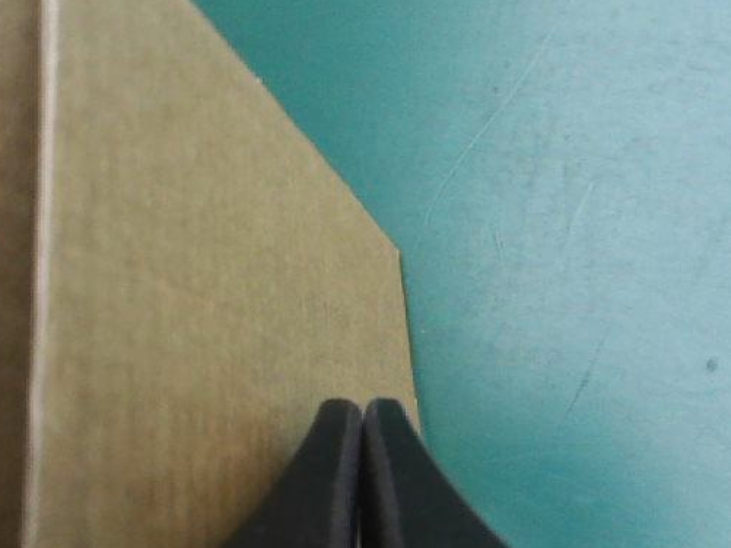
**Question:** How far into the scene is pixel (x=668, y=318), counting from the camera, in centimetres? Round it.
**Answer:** 23

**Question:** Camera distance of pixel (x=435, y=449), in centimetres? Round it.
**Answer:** 24

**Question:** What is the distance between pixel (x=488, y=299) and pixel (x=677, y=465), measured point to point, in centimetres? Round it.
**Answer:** 8

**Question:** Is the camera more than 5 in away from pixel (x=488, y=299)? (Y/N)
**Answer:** Y

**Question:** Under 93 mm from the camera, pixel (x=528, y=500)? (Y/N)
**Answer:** N

